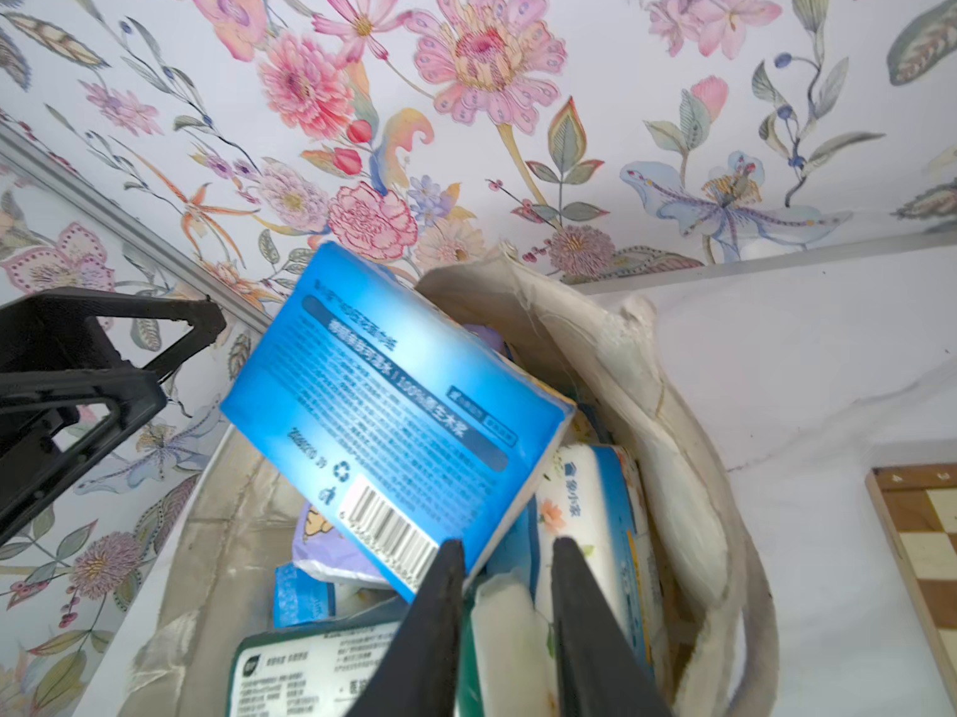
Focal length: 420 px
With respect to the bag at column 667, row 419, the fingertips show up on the left side of the frame.
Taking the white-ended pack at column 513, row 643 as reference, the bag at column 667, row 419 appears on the right side in the photo.
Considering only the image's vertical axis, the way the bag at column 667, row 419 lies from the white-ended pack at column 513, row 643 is up.
